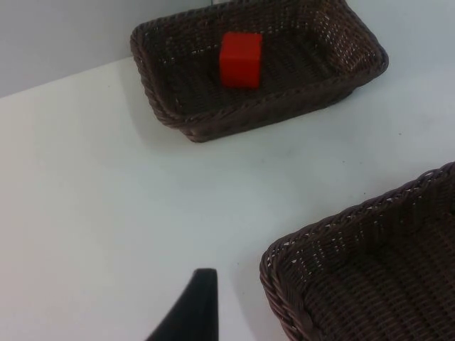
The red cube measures 5 centimeters across.
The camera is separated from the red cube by 54 centimeters.
